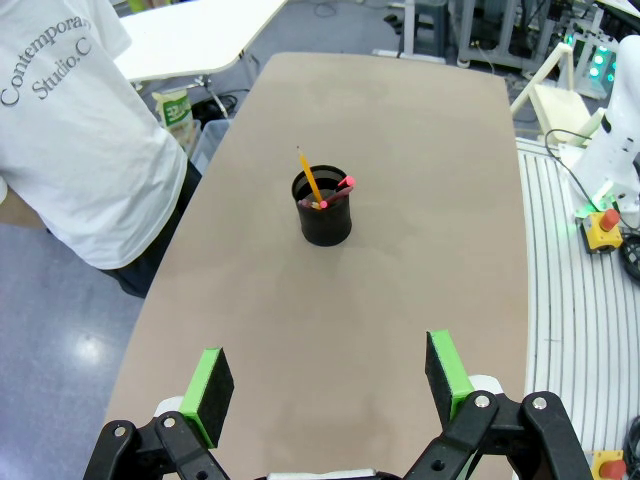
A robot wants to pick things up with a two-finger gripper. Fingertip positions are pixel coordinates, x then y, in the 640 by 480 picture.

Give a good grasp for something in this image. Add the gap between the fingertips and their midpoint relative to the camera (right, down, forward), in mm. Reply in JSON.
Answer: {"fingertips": [[300, 189], [357, 192]], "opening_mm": 77, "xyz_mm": [10, -75, 483]}

